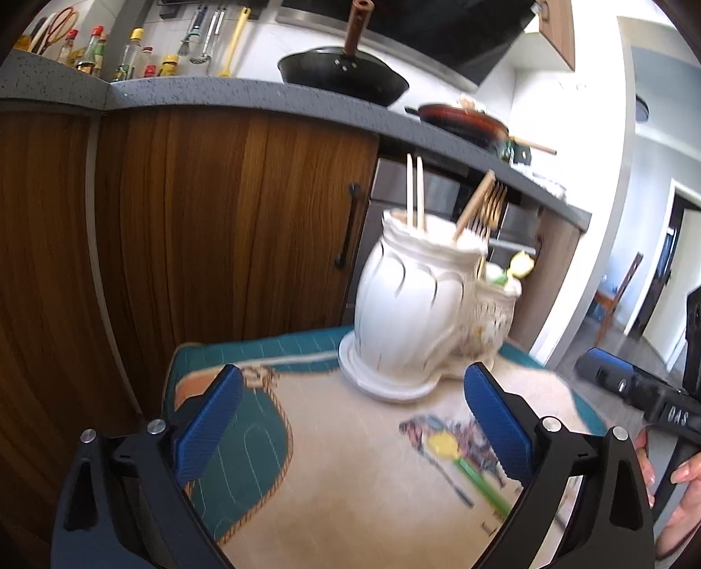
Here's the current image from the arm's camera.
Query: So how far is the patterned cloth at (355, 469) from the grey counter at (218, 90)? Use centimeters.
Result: 44.4
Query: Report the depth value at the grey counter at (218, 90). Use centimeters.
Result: 27.6
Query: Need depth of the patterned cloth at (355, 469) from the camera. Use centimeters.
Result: 16.6
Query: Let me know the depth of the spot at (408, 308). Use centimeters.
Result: 18.6
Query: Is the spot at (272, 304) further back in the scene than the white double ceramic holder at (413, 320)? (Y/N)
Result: Y.
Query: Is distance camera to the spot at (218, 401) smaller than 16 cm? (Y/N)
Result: Y.
